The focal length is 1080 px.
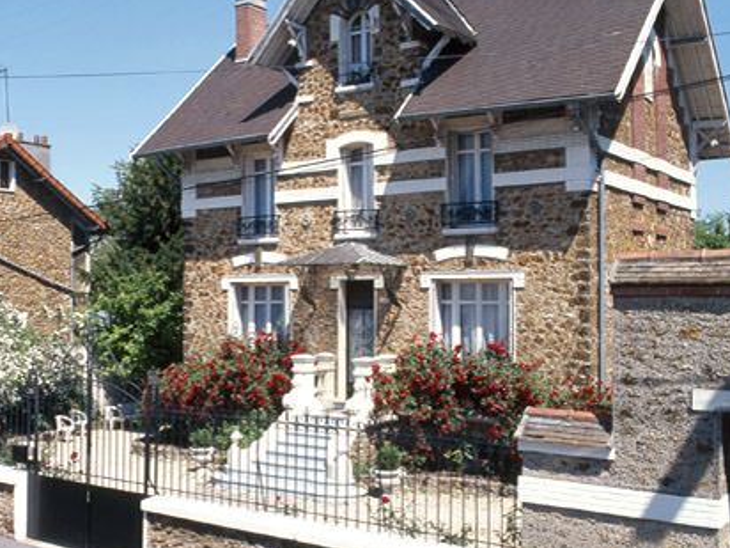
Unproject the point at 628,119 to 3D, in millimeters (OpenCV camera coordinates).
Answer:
(4483, -2655, 18907)

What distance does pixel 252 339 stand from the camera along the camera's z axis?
2097 cm

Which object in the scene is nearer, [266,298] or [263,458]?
[263,458]

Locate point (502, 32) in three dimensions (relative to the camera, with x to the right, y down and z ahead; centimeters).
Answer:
(250, -440, 1982)

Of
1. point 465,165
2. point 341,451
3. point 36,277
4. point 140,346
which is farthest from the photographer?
point 36,277

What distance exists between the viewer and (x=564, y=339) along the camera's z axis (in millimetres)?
17566

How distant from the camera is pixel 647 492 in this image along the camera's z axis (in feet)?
30.8

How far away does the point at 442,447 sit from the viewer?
48.5 ft

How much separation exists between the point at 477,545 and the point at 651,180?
35.7ft

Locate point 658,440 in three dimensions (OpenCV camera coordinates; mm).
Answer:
(2415, 1373, 9336)

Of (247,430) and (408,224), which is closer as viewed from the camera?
(247,430)

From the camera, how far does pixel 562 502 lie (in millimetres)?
9767

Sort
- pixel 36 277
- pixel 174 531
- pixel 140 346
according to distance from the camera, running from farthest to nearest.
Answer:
1. pixel 36 277
2. pixel 140 346
3. pixel 174 531

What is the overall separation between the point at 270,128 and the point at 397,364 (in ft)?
17.9

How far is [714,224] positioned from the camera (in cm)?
4163

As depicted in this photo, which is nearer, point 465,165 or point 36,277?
point 465,165

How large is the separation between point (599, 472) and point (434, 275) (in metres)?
9.43

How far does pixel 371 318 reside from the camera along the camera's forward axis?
19.9 metres

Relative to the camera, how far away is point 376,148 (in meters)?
19.7

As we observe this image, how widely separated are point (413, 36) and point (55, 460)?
381 inches

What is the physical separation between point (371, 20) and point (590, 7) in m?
3.88

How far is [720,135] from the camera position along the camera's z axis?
2297cm

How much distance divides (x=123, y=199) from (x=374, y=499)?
12708 millimetres
